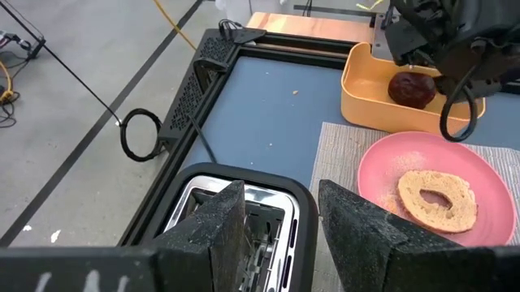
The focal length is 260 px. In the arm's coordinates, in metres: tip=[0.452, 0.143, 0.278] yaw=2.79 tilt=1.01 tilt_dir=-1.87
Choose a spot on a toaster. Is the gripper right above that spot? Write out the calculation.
Toaster: at (305, 236)
Spot straight below the gripper: (288, 257)
Gap right in the picture ~ 0.014 m
Gap up in the picture ~ 0.015 m
Picture right, in the arm's axes = (cos(yaw), sin(yaw)) = (cos(2.79), sin(2.79)) = (-0.939, 0.344)
Picture up, in the arm's axes = (-sin(yaw), cos(yaw)) = (-0.344, -0.939)
Move = gap right * picture right + gap up * picture up = 0.014 * (-0.939, 0.344) + 0.015 * (-0.344, -0.939) = (-0.018, -0.009) m
Goal = tip + move = (0.452, 0.143) + (-0.018, -0.009) = (0.434, 0.134) m
Length of the move = sqrt((-0.018)**2 + (-0.009)**2) = 0.02012 m
Lined up (within 0.02 m)? 0.02012 >= 0.02, so no
